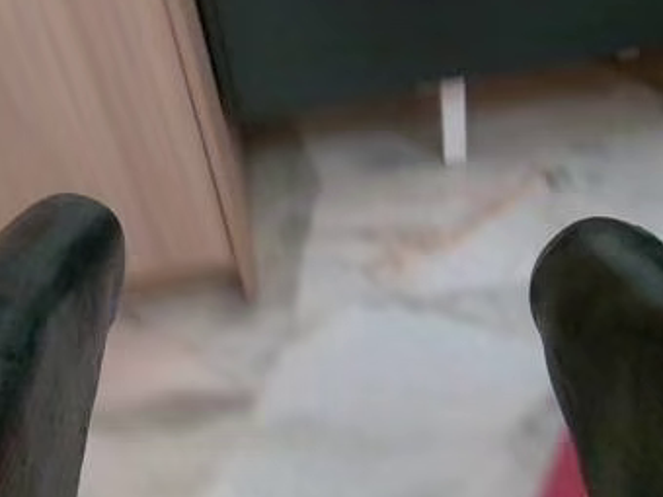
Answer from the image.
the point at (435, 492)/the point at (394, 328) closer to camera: the point at (435, 492)
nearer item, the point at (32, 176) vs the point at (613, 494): the point at (613, 494)
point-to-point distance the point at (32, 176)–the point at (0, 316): 972 mm
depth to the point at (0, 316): 70 mm
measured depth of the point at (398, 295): 1169 mm
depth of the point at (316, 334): 1126 mm
